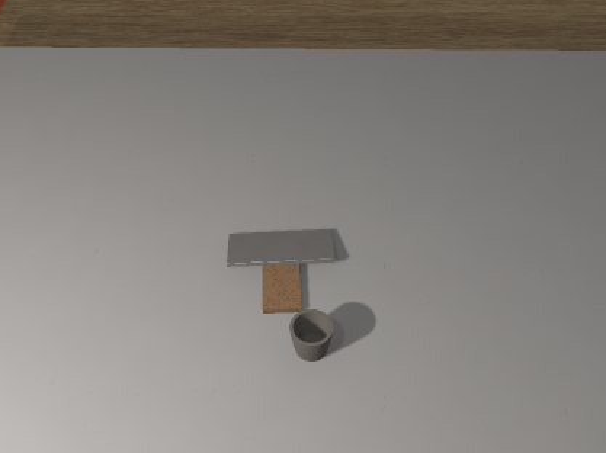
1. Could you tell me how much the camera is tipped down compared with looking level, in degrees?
49°
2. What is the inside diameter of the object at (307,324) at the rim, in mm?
48 millimeters
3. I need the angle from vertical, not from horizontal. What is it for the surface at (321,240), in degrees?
80°
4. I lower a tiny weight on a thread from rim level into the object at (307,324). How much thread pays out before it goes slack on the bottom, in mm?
46 millimeters
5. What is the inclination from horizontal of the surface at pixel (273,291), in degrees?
0°
